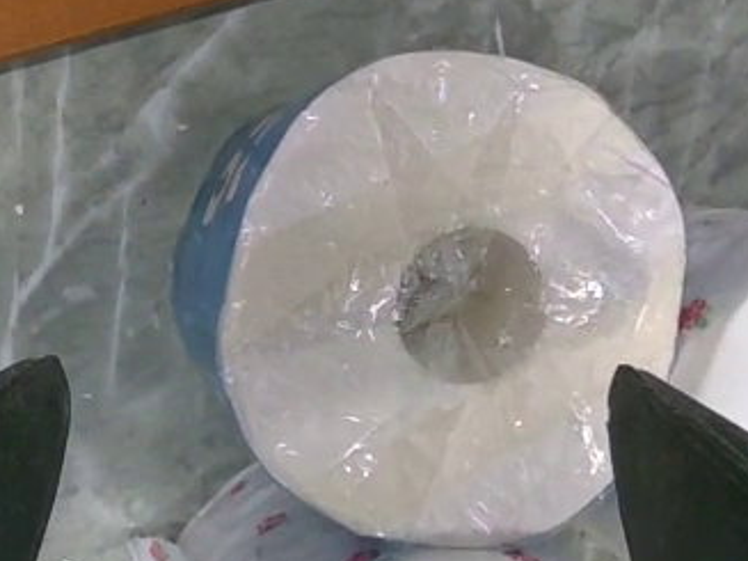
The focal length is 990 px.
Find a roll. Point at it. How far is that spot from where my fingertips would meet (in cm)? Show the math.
Where the fingertips would meet: pixel (334, 385), depth ≈ 14.9 cm
Roll: pixel (428, 250), depth ≈ 21.0 cm
Ahead = object depth − fingertip depth = 21.0 − 14.9 = 6.1 cm
Right of the fingertips ≈ 1.8 cm
Down from the fingertips ≈ -2.1 cm
Straight-line distance = √(ahead² + right² + down²) = √(6.1² + 1.8² + (-2.1)²) = 6.7 cm
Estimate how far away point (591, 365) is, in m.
0.223
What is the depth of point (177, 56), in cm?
29.2
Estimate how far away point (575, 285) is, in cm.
22.0
